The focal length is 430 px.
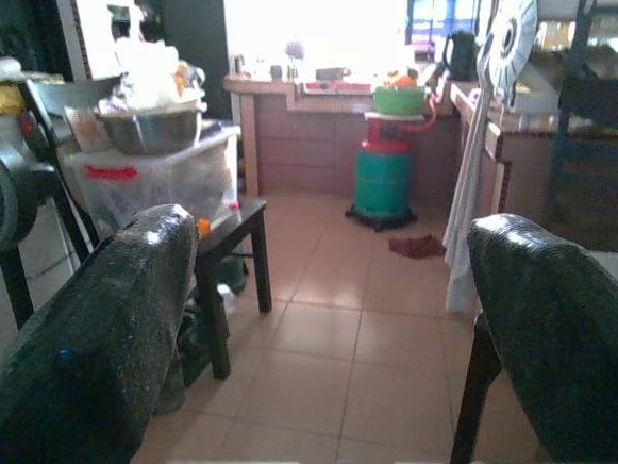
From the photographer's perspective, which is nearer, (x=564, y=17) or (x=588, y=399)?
(x=588, y=399)

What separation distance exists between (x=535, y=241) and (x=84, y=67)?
1442 mm

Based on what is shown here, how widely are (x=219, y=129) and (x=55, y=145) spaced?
0.42 meters

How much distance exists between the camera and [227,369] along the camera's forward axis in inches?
48.75

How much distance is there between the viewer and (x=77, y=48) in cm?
122.5

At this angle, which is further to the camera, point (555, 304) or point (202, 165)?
point (202, 165)

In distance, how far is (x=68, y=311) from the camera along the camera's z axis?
0.201 ft

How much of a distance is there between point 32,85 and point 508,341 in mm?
1272

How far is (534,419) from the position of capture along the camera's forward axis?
3.06 inches

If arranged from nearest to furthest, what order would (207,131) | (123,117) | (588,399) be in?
(588,399) < (123,117) < (207,131)

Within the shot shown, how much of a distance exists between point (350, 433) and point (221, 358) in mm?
399

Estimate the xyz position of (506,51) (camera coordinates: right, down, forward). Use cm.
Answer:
(48.3, -44.0, 103.5)

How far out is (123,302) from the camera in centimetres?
6.4

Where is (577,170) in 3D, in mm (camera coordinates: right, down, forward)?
(591, -135, 942)

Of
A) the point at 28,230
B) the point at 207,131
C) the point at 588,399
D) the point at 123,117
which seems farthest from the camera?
the point at 207,131

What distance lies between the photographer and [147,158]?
103.7 centimetres

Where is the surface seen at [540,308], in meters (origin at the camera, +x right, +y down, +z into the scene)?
(0.040, 0.013, 0.074)

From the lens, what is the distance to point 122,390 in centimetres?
6.4

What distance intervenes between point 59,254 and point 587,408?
1307 millimetres

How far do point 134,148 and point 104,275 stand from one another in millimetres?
1073

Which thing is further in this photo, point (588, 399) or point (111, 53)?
point (111, 53)

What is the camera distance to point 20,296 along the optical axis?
3.006 ft

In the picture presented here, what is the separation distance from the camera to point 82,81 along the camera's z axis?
1197 millimetres
